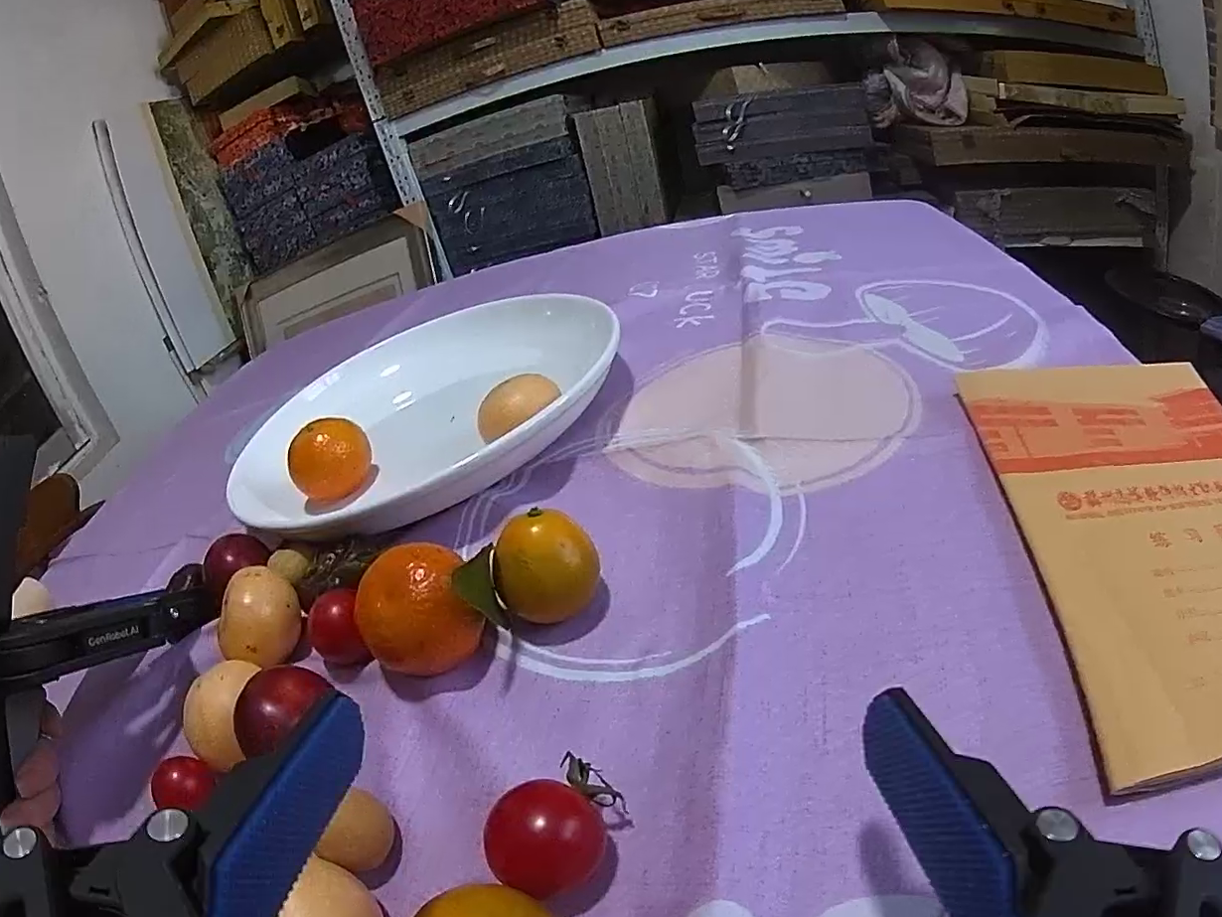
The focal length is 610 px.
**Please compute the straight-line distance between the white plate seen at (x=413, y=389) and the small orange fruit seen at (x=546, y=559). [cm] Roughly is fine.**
27

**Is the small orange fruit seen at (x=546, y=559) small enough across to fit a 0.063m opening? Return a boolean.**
true

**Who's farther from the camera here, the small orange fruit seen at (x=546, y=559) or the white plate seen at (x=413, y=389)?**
white plate

